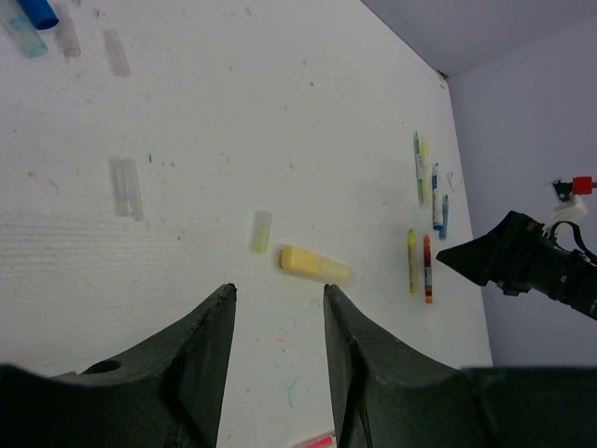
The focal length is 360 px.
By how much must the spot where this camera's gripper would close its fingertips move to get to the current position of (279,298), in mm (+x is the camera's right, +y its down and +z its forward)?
(-16, 44, 200)

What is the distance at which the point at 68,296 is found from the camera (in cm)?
21.9

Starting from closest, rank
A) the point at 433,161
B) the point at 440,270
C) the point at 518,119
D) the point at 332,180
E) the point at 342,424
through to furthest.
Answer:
1. the point at 342,424
2. the point at 332,180
3. the point at 440,270
4. the point at 433,161
5. the point at 518,119

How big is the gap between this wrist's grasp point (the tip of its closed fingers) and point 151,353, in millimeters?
75

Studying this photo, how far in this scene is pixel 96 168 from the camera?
0.243m

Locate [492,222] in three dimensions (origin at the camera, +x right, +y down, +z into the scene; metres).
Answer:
(0.432, -0.010, 0.832)

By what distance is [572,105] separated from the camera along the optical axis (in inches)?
29.19

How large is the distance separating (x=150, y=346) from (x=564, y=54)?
0.972 m

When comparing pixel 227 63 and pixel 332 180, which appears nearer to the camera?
pixel 227 63

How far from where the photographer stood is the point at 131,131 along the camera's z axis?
0.874 feet

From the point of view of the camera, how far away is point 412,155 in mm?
638

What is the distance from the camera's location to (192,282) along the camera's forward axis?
28.3 centimetres

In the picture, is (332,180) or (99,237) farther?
(332,180)

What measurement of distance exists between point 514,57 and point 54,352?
0.989 metres

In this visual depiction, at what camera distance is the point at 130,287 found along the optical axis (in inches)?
9.72

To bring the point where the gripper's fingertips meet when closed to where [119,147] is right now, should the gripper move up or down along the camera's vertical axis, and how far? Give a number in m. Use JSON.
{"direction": "up", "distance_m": 0.081}

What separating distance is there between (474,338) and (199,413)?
0.745m

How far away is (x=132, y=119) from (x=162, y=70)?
0.184 feet

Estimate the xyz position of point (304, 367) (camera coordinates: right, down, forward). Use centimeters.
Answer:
(0.0, 13.8, 35.7)

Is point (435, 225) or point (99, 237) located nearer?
point (99, 237)

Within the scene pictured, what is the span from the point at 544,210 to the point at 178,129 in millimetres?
771

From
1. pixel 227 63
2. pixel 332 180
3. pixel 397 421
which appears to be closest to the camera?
pixel 397 421

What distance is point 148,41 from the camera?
0.949ft

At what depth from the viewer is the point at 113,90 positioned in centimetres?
26.1

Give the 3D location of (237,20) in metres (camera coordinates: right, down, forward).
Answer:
(-0.068, -0.211, 0.368)

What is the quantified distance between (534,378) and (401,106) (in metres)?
0.662

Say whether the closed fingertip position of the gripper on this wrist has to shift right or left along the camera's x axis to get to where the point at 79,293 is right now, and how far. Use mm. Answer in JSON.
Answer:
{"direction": "left", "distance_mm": 131}
